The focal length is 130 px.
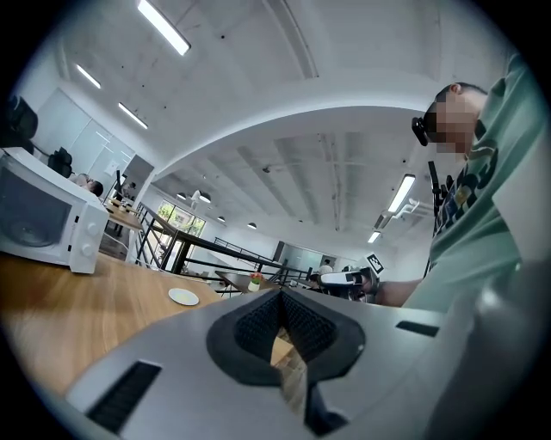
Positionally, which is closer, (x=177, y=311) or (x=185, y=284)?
(x=177, y=311)

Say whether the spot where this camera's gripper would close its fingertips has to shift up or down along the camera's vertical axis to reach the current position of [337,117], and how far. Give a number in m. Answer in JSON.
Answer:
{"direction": "up", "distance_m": 0.824}

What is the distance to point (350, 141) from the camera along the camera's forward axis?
6.607 feet

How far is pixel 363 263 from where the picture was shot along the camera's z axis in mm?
294

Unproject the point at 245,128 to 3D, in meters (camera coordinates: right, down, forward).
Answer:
(-0.320, -0.952, 1.112)

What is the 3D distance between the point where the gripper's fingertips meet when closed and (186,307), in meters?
0.619

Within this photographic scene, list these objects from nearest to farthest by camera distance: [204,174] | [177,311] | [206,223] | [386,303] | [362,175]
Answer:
1. [386,303]
2. [177,311]
3. [362,175]
4. [204,174]
5. [206,223]

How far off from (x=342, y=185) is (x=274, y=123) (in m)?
2.726

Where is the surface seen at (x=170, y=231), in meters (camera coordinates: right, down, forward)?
(-1.032, 0.079, 1.051)

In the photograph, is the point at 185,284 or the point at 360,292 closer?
the point at 360,292

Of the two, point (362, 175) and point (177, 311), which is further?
point (362, 175)

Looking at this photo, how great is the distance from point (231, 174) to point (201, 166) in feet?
4.744

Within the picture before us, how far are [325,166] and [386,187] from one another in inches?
63.88

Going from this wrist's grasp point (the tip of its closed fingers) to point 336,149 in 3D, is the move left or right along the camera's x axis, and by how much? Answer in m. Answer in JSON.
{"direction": "right", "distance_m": 1.160}

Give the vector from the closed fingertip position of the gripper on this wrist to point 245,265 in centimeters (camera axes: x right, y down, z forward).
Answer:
(-174.6, 221.6, 666.7)

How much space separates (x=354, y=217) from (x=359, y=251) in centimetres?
184.9

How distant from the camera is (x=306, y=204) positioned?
4.945m

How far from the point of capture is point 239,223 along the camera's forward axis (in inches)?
289.49

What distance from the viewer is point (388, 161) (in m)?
1.983

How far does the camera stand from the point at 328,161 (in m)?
2.533

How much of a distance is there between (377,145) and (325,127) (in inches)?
73.46

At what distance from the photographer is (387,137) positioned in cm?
157.2

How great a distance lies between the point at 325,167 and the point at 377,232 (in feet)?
8.798

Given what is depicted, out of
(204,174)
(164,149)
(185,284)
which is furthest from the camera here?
(204,174)

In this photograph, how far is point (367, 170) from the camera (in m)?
2.459

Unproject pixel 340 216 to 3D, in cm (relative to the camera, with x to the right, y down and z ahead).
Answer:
(236.3, -24.6, 463.8)

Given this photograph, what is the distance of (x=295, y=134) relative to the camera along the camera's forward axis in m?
1.021
